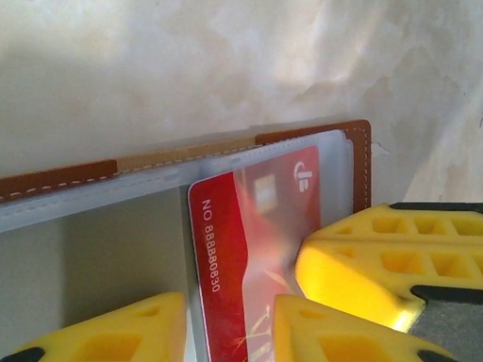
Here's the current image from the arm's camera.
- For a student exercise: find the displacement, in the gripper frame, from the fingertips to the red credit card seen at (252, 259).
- Right by 0.3 inches, up by 0.1 inches and forward by 0.7 inches
